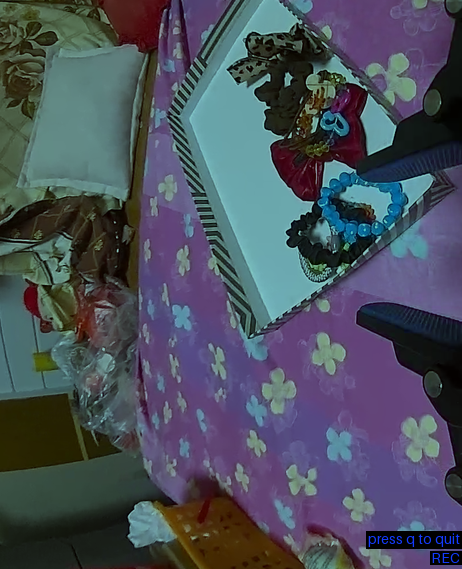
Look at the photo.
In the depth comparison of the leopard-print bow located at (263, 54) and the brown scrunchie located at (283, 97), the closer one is the leopard-print bow.
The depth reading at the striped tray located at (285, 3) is 26cm.
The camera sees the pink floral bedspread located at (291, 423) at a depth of 33cm.
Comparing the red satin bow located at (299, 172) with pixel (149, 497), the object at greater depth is pixel (149, 497).
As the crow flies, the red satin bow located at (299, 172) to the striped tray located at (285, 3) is 18cm.
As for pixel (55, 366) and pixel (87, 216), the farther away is pixel (55, 366).
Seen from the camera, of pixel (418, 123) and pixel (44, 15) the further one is pixel (44, 15).
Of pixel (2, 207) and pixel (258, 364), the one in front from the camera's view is pixel (258, 364).
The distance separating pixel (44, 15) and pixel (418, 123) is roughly 107cm.
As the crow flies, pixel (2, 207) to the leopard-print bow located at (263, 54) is 86cm.
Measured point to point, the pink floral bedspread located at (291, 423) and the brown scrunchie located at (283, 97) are 31cm apart.
